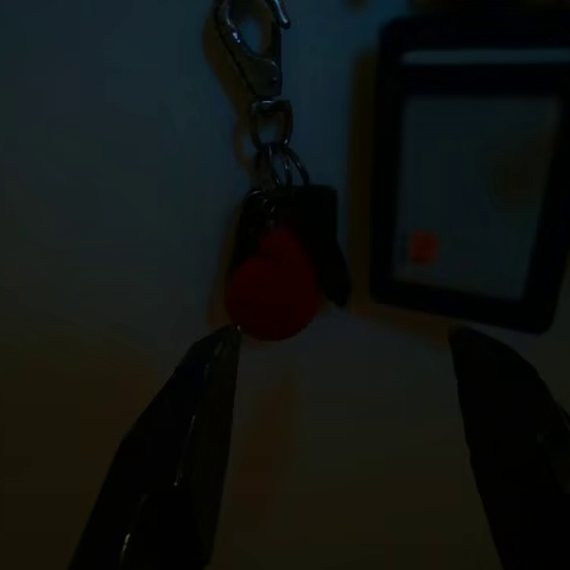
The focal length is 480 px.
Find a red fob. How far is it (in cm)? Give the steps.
Location: (274, 282)
Opposite edges: (244, 262), (313, 318)
Span in pixels = sqrt((313 - 244)**2 + (318 - 262)**2) = 89 px
Physical span ~ 2.9 cm
Distance from the camera = focal length * physical span / span in pixels = 480 * 2.9 / 89 = 15.6 cm
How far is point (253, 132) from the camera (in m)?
0.156
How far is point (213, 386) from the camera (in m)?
0.085
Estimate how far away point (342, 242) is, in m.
0.164
